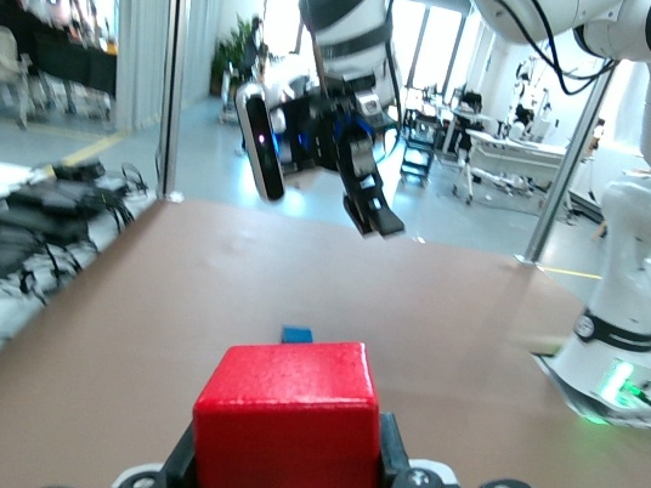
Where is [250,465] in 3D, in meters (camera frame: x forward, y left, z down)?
(0.127, 0.021, 0.061)

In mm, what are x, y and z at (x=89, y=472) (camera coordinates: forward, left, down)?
(524, 270, 262)

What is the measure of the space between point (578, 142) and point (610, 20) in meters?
0.915

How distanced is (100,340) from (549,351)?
2.938 ft

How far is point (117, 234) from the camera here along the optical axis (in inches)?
44.74

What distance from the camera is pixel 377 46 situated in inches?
17.80

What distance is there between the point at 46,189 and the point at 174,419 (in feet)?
2.622

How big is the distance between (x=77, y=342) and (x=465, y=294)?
2.955 feet

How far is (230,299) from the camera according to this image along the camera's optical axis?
959 millimetres

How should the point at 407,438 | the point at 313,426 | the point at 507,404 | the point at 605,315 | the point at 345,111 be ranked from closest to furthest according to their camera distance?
1. the point at 313,426
2. the point at 345,111
3. the point at 407,438
4. the point at 507,404
5. the point at 605,315

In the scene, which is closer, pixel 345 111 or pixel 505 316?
pixel 345 111

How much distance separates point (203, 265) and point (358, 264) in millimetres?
418

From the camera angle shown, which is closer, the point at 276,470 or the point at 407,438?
the point at 276,470

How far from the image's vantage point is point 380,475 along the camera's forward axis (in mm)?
129

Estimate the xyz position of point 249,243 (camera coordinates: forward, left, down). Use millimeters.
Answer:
(1253, 202, -1)

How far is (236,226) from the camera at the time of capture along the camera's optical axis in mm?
1351

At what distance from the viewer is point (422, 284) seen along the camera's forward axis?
1.224m

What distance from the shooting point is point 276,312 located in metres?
0.942

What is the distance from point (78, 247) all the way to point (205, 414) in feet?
3.419

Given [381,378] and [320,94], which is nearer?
[320,94]

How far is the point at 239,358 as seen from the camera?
157 mm

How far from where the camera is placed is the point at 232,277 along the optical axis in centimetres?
104.8

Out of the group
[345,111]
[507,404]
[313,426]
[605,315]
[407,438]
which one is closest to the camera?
[313,426]
